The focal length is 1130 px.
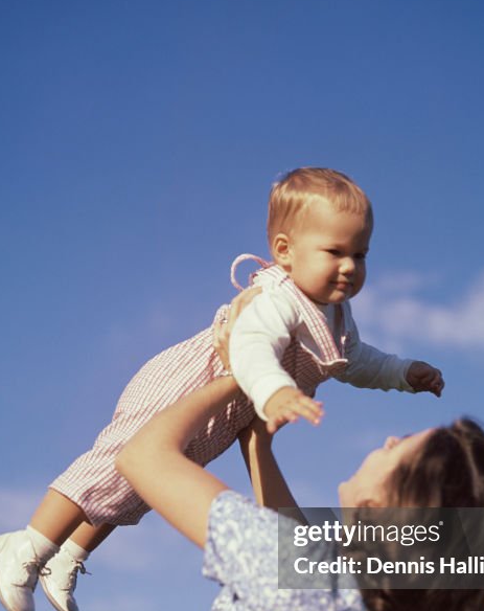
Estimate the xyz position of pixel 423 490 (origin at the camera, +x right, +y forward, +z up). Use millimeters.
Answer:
(314, 1928, -319)

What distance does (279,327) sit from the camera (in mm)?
2969

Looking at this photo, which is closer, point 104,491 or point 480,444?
point 480,444

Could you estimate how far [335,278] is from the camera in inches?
134

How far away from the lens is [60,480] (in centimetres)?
339

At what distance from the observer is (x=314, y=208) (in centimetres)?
350

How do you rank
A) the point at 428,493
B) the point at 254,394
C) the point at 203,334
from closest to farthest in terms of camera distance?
the point at 428,493 → the point at 254,394 → the point at 203,334

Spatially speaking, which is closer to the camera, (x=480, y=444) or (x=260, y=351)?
(x=480, y=444)

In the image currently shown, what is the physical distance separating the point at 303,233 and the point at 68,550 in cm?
125

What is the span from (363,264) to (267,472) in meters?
0.87

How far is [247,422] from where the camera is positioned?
3008 mm

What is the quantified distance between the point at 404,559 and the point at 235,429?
1.23 m

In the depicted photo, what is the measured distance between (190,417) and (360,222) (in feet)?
4.49

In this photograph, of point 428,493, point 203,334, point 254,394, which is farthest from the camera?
point 203,334

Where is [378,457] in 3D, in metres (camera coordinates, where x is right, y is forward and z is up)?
(0.25, 2.06, -0.28)

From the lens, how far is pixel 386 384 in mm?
3606

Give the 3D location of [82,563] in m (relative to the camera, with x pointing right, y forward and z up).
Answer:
(-0.51, 3.60, -0.82)

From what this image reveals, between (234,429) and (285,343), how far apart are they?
0.27 m

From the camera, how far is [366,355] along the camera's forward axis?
359cm

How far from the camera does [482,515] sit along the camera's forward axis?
6.36ft

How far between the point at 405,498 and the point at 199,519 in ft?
1.21

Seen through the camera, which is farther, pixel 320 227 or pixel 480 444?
pixel 320 227

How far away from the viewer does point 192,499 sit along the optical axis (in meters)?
2.02
